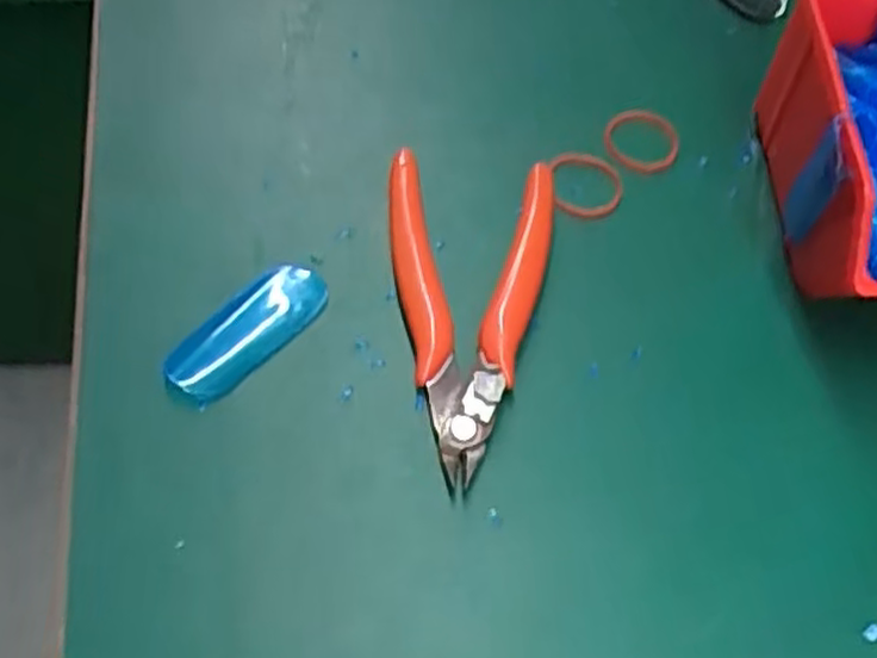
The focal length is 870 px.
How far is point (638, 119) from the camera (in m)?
0.33
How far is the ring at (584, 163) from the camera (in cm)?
31.8
